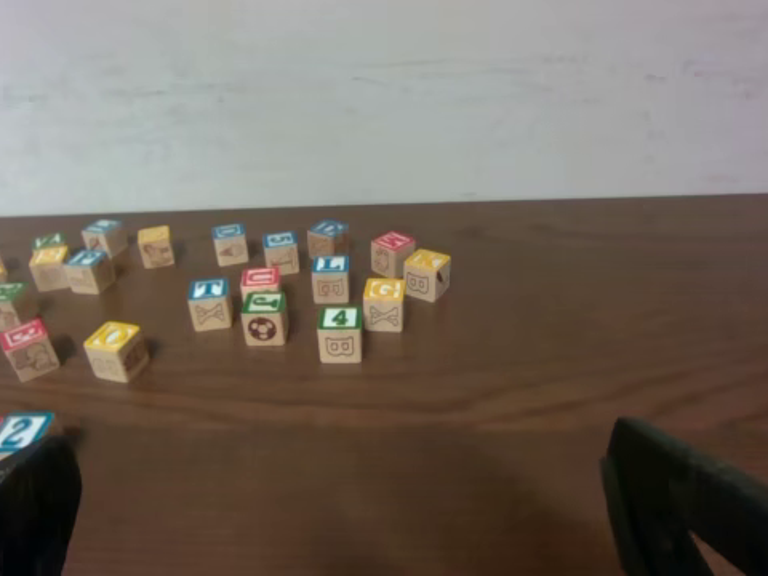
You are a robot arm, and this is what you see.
> To slide the cube seen at (426, 266) until it touches the block seen at (114, 346), which way, left or right, must the cube seen at (426, 266) be pushed as seen in the image?
left
> From the camera's view, does putting your hand on the left side of the block seen at (114, 346) and pushing move the block seen at (114, 346) toward the cube seen at (426, 266)?
yes
